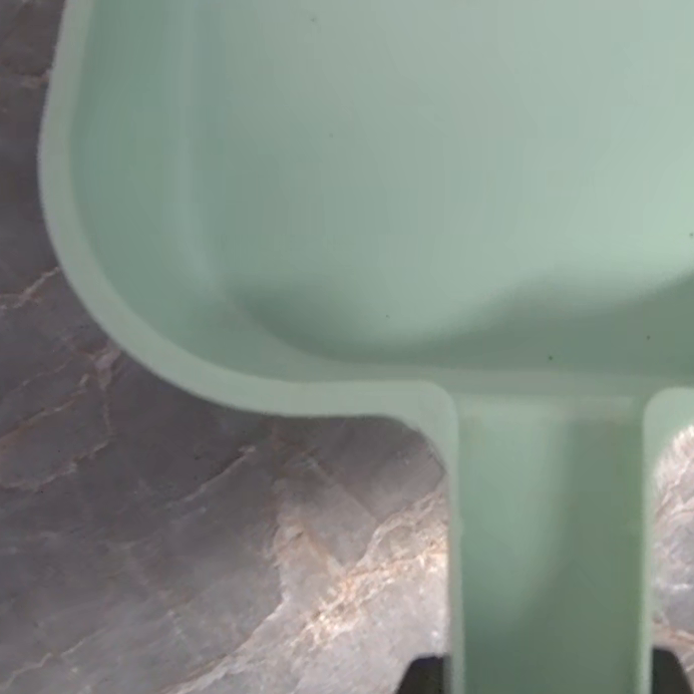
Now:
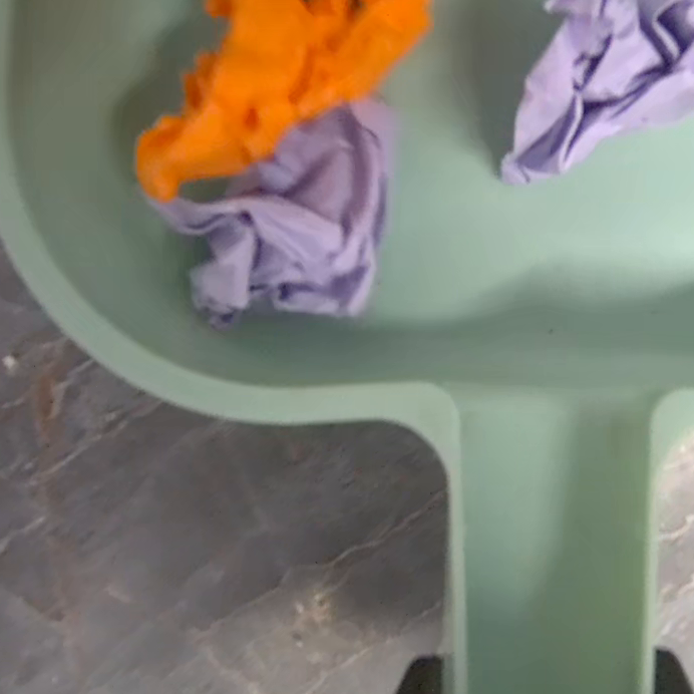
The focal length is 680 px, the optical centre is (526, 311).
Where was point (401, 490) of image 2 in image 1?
hidden
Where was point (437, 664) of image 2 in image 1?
on the gripper
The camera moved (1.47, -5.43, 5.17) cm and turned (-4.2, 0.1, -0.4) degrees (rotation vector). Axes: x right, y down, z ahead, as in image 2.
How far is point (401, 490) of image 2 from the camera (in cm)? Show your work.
Same point in image 1: hidden, so can't triangulate
Depth by eye ≈ 12.2 cm
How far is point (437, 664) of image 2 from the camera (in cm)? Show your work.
Same point in image 1: it moves with the camera, so can't triangulate
Depth by eye ≈ 8.9 cm
